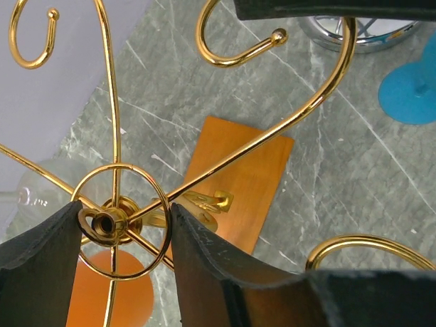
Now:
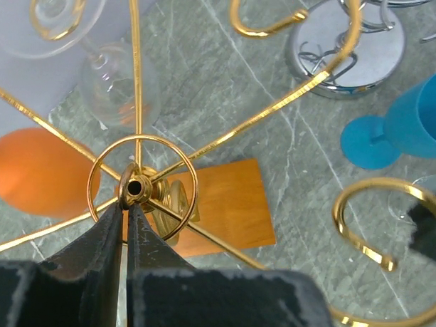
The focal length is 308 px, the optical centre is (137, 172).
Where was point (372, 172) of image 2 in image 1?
[425, 126]
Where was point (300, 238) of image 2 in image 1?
[346, 212]
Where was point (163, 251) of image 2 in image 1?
on the gripper
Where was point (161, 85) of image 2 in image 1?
[172, 79]
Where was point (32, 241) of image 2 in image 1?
hidden
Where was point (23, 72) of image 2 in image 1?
[37, 93]
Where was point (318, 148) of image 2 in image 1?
[353, 111]
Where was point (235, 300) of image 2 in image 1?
on the gripper
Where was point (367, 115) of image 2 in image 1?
[407, 63]
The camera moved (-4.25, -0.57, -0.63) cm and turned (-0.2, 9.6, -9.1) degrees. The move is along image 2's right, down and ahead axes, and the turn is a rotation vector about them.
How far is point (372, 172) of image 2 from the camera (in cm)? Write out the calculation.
In image 1: (425, 126)
Lens distortion: small
Corrected for the turn = (425, 126) rotated by (0.2, -9.6, 9.1) degrees = (344, 167)
Shift in x = 344 - 372 = -28 px
Pixels from centre = 344 - 137 = 207 px
Depth = (focal length * move right - pixels from centre * move ahead) / shift = (308 * (-4.25) - 207 * (-0.63)) / (-28) = (-1309 - (-130.41)) / (-28) = -1178.59 / (-28) = 42.1 cm
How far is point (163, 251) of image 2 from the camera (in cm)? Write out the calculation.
In image 1: it moves with the camera, so can't triangulate
Depth by eye ~ 8.6 cm
